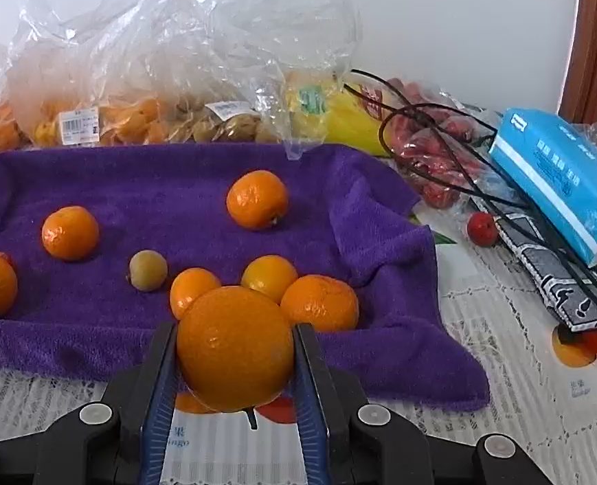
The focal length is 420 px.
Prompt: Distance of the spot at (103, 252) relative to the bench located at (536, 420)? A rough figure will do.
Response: 31cm

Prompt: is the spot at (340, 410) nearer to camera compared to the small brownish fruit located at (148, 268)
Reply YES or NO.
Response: YES

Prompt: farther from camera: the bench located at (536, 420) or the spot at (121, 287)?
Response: the spot at (121, 287)

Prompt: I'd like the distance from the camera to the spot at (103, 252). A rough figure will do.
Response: 28cm

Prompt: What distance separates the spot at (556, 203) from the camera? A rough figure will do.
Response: 31cm

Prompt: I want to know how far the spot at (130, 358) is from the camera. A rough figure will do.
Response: 19cm

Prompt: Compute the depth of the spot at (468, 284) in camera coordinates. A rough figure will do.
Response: 28cm

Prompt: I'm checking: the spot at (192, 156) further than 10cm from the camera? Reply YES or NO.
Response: YES

